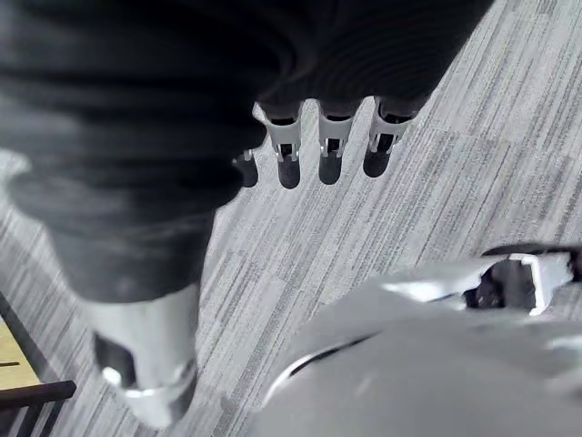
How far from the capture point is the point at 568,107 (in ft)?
1.713

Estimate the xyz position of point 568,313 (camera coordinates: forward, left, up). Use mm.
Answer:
(440, -467, -138)

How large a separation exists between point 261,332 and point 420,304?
1.822 feet

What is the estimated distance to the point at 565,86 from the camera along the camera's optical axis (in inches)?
21.03

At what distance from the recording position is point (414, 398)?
0.335 ft

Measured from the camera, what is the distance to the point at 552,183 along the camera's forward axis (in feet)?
1.645

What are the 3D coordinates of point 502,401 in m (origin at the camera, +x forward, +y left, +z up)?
(0.093, -0.075, -0.059)

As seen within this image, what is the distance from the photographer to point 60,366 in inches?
34.56

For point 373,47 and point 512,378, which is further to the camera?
point 512,378

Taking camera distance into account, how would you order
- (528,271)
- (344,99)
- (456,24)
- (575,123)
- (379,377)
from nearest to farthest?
(456,24) → (344,99) → (379,377) → (528,271) → (575,123)

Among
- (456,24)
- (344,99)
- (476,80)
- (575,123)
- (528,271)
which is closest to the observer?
(456,24)

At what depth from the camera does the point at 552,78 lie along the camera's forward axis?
547 mm

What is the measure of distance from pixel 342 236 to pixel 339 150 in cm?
49.3

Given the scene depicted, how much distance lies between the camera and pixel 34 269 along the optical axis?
3.472ft

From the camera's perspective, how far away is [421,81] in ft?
0.263

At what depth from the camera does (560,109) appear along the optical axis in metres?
0.528

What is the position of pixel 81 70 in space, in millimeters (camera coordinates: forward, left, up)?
(38, 29, 22)

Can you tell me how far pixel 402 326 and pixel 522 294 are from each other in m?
0.127

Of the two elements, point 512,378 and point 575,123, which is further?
point 575,123

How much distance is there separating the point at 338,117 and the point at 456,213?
1.741 ft

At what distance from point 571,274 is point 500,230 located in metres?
0.334

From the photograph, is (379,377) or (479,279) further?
(479,279)

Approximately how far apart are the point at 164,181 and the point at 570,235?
2.192 ft
